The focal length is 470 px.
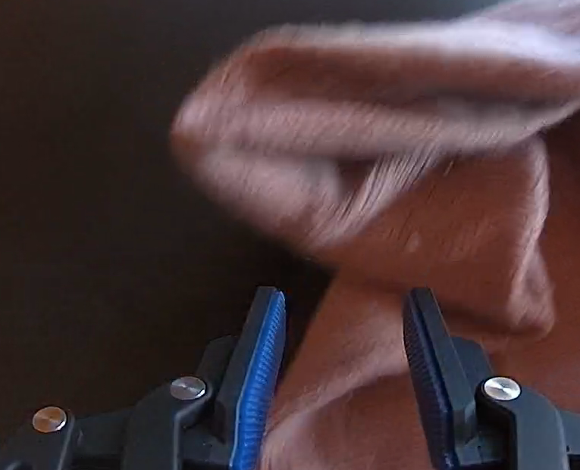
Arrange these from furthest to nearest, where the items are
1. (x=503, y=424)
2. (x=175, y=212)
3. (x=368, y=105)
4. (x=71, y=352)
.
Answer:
(x=175, y=212) > (x=71, y=352) > (x=368, y=105) > (x=503, y=424)

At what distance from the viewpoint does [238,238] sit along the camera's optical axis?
0.697 ft

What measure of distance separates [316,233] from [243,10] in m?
0.238

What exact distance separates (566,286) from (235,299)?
13.5 cm

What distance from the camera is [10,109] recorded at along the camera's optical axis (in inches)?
10.20

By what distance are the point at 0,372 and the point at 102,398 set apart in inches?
2.10

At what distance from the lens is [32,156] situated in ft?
0.787

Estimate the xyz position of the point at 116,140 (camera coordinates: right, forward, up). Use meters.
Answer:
(-0.098, 0.247, 0.050)

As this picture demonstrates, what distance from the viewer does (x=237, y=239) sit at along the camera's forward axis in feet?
0.695

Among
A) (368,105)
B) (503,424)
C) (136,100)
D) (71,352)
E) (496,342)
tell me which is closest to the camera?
(503,424)

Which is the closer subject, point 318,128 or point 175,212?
point 318,128

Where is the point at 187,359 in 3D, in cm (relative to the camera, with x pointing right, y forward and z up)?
(-4.1, 18.0, -5.0)

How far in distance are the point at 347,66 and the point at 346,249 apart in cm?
5.6

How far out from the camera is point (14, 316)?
19.0 cm

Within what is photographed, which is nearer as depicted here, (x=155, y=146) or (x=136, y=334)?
(x=136, y=334)

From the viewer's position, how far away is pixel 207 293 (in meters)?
0.197

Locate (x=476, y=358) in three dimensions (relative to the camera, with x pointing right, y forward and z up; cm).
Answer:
(3.6, 8.7, -2.5)

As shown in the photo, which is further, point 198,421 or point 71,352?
point 71,352

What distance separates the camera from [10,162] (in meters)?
0.237

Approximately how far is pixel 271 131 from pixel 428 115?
46 millimetres

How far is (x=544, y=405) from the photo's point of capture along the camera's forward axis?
0.227 ft

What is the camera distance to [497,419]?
0.232 ft
